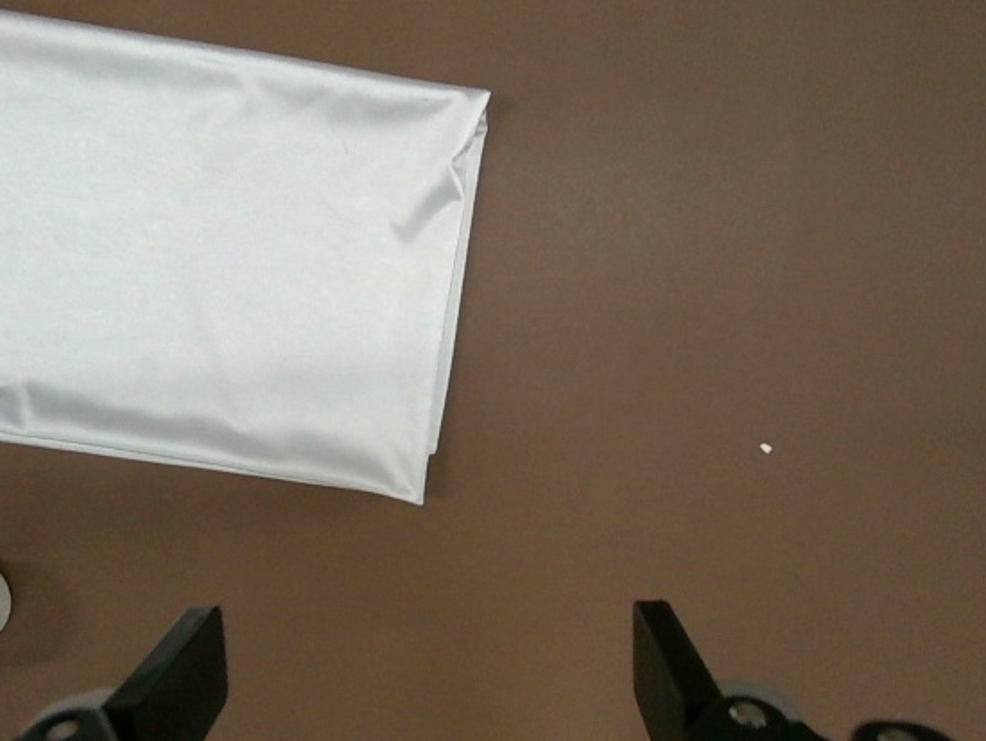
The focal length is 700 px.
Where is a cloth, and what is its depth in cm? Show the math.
Position in the image: (183, 253)
Edges: (134, 456), (196, 43)
Span in the image = √((196 − 134)² + (456 − 43)²) = 418 px
Actual span ≈ 34.8 cm
Depth = focal length × actual span ÷ span in the image = 700 × 34.8 ÷ 418 = 58.3 cm
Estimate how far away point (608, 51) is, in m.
0.573
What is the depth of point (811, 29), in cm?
57.5
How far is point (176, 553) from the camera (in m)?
0.614
